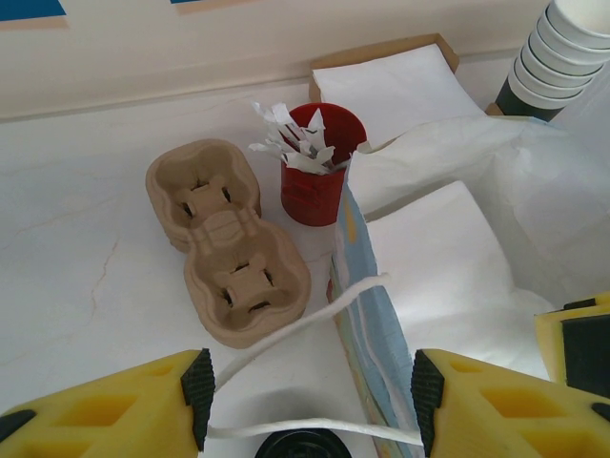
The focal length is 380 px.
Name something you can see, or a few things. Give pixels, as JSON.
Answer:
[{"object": "handle cord", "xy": [294, 328]}]

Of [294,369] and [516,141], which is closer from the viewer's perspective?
[516,141]

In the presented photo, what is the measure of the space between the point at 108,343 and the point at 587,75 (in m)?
0.59

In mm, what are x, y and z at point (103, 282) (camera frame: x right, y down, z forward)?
(-235, 63, 433)

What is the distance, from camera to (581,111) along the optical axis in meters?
0.57

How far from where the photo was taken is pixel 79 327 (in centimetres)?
40.9

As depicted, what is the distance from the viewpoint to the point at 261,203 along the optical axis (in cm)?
48.3

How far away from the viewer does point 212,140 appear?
403 mm

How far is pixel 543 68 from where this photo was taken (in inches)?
16.03

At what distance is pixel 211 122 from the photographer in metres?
0.54

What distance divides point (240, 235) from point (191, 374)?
0.29 m

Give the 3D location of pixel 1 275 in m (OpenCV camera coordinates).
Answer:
(-0.356, 0.055, 0.434)

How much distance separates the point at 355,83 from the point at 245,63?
17.3 centimetres

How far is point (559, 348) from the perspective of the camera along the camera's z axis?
0.15 metres

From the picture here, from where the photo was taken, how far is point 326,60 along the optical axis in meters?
0.54

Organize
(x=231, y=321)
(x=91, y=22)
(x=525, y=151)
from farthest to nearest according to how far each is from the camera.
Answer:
(x=91, y=22) > (x=231, y=321) > (x=525, y=151)

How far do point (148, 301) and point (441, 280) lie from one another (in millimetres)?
335

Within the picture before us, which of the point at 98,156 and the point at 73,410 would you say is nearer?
the point at 73,410
